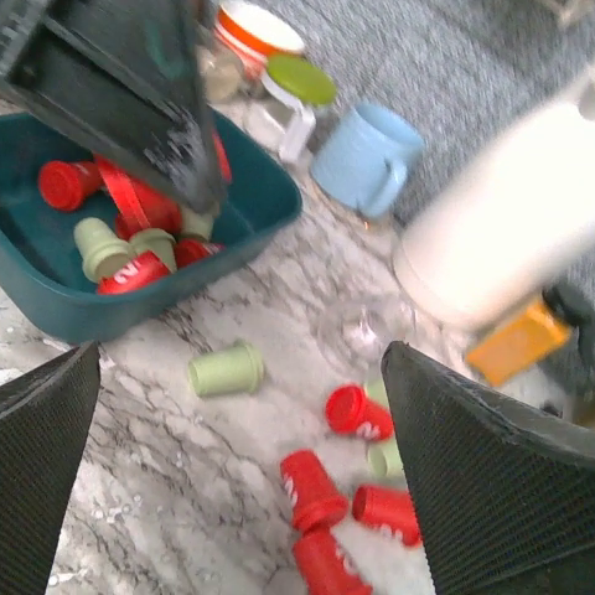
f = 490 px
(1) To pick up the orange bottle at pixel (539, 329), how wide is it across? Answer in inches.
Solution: About 1.6 inches.
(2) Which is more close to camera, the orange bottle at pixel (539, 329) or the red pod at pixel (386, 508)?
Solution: The red pod.
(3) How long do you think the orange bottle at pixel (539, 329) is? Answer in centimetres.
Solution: About 10.6 centimetres.
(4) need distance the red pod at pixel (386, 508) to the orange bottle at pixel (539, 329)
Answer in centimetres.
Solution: About 21.0 centimetres.
